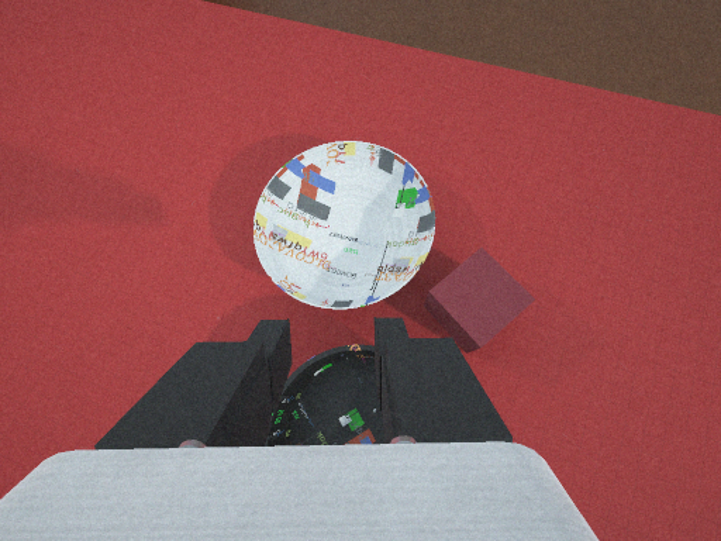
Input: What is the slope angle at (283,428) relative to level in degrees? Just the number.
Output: 87
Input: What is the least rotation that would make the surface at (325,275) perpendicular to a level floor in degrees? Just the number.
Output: 57
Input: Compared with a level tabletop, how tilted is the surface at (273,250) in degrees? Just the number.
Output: 49
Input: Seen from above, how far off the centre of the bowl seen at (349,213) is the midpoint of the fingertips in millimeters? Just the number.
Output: 97
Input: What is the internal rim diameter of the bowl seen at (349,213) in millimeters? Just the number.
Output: 129
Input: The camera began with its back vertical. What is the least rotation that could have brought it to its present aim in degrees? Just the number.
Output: 72
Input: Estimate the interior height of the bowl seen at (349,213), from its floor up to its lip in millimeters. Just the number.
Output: 36
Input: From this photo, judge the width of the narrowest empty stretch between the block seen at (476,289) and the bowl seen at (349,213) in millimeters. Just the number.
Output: 15
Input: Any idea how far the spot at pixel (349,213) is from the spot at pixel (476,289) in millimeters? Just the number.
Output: 124
